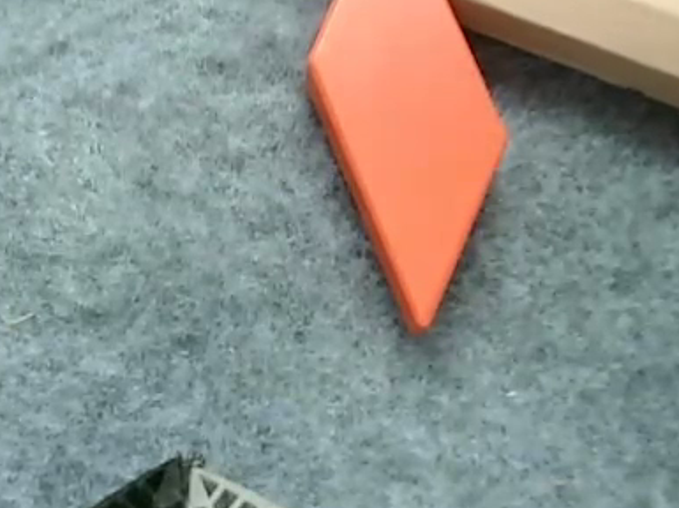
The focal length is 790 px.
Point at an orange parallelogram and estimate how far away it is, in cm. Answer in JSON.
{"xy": [408, 119], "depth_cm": 12.8}
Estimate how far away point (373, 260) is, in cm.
13.5
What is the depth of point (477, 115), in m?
0.127
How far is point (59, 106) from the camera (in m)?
0.141
